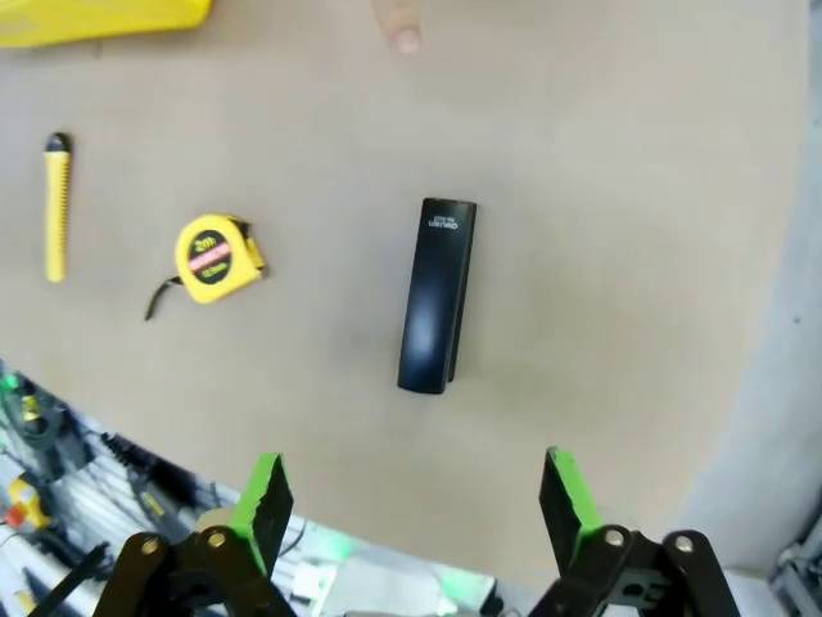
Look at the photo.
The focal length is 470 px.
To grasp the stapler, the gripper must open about 0.033 metres.
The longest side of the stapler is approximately 0.110 metres.
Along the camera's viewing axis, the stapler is 0.260 metres out.
